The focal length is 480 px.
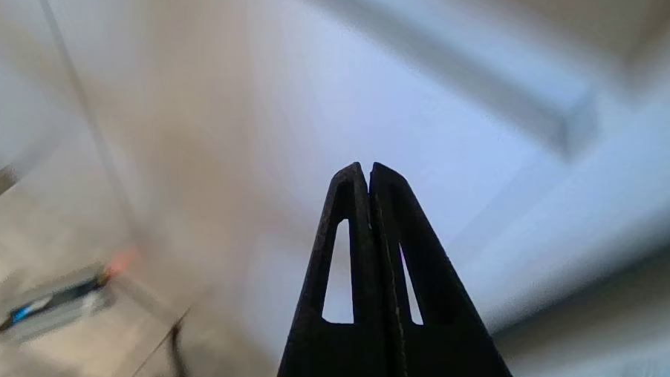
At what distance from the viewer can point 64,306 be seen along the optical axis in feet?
3.698

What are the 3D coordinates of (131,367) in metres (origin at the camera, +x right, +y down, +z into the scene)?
(-0.473, 0.417, 1.088)

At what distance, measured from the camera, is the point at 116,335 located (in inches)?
43.83

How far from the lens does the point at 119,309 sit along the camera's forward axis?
44.75 inches

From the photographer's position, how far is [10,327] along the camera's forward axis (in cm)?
109.5

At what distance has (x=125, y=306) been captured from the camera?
1.140 m

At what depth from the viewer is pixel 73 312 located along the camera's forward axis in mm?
1121

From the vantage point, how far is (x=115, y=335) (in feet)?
3.651

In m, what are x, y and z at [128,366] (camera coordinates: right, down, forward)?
(-0.480, 0.414, 1.089)

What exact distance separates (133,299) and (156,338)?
0.113 metres

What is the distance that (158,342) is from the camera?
1116 millimetres

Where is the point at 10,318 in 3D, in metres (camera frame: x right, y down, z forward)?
(-0.771, 0.309, 1.104)

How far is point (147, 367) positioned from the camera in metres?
1.091
